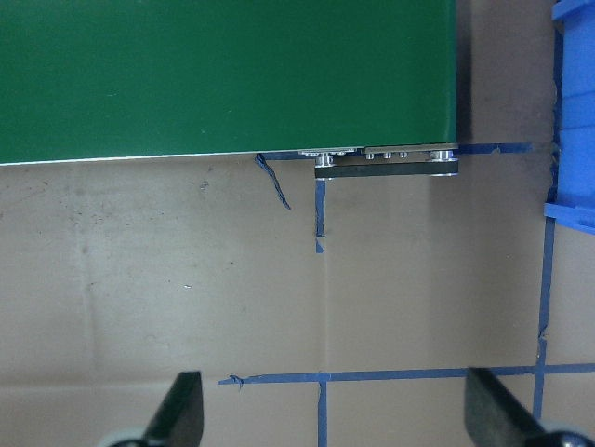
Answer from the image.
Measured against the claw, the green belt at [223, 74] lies left.
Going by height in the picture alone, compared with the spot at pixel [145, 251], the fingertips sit lower.
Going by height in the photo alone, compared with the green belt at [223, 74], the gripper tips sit lower.
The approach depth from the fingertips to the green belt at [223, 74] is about 8.2 inches.
